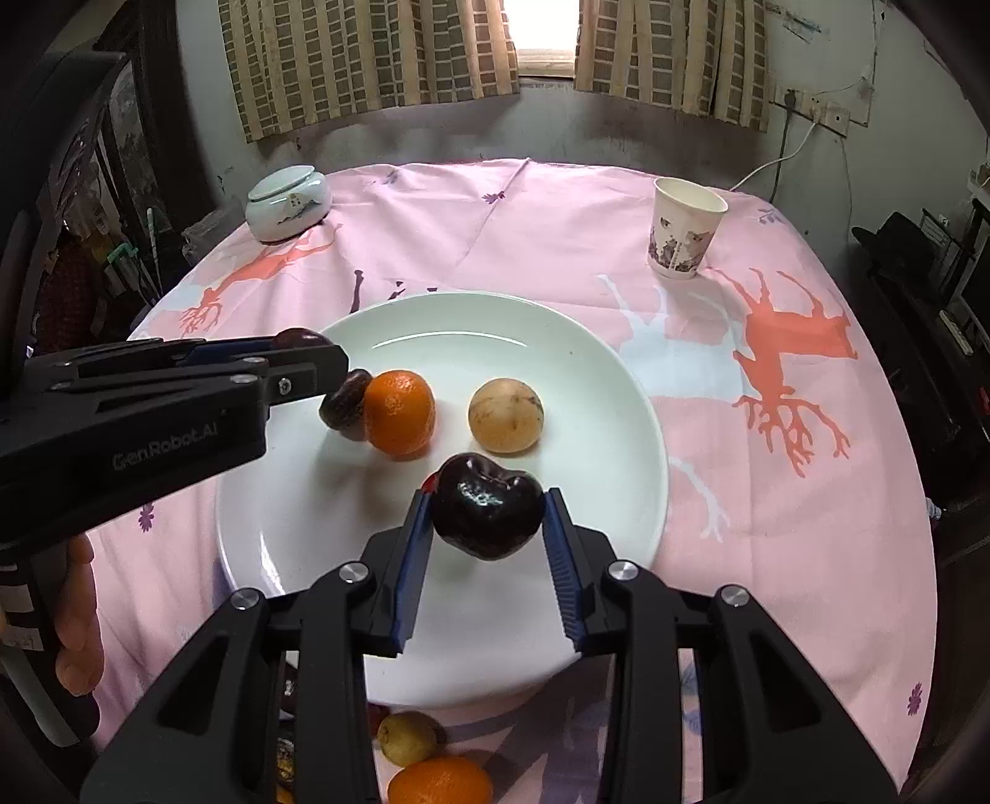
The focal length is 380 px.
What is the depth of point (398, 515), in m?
0.199
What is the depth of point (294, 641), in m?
0.059
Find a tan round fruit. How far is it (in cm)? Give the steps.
Position in the image: (506, 415)
Endpoints: (505, 378), (505, 456)
Apparent size = 456 - 378 = 78 px
True size ≈ 4.3 cm
Depth = focal length × true size / apparent size = 380 × 4.3 / 78 = 20.9 cm
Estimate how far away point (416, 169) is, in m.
0.540
